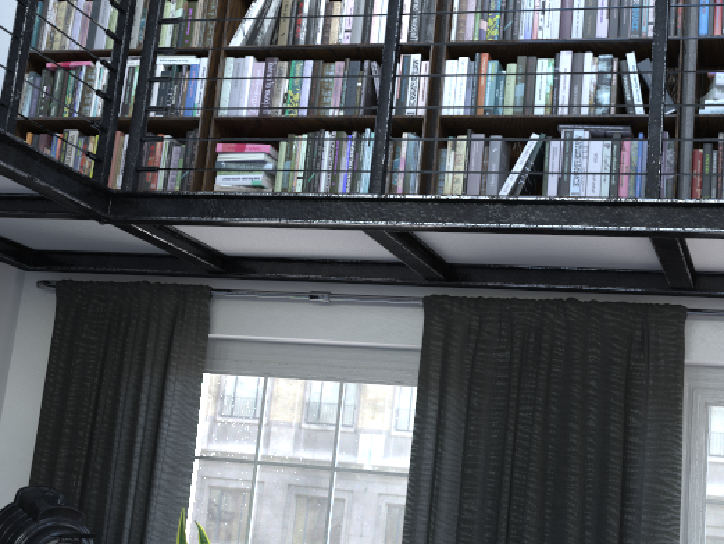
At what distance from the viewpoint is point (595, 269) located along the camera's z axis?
14.2 ft

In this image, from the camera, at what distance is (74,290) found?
4.97m

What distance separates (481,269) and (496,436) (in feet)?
2.00

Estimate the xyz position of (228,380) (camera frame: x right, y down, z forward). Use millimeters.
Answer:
(-529, 430, 4945)

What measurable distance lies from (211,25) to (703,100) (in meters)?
1.92

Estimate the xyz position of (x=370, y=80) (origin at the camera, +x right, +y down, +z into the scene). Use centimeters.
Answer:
(3, -72, 460)

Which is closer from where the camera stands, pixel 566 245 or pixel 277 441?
pixel 566 245

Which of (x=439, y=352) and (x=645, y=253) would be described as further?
(x=439, y=352)

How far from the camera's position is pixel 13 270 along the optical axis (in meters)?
5.11

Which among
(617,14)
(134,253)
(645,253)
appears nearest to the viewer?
(645,253)

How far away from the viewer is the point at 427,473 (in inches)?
172

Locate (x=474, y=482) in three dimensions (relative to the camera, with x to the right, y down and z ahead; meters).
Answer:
(0.39, 0.72, 4.27)

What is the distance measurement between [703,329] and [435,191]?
106cm

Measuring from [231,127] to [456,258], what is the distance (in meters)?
1.07

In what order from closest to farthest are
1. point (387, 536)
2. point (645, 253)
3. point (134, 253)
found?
point (645, 253), point (387, 536), point (134, 253)

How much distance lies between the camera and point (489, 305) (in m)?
4.41

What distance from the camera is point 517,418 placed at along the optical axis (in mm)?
4299

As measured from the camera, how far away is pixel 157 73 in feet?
16.0

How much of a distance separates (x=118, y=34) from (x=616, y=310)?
1930 millimetres

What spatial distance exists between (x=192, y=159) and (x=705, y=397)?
6.87ft

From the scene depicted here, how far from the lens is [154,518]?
4.62 metres

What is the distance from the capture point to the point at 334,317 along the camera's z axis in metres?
4.70

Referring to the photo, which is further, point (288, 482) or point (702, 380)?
point (288, 482)
